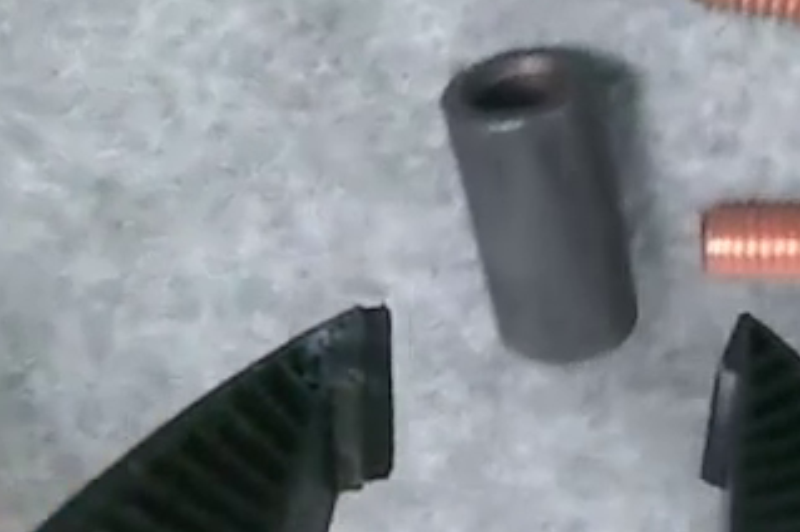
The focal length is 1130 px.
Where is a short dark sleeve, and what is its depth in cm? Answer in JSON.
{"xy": [537, 202], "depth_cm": 13.3}
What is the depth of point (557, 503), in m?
0.169
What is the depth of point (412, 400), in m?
0.164
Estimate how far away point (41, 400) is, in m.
0.177
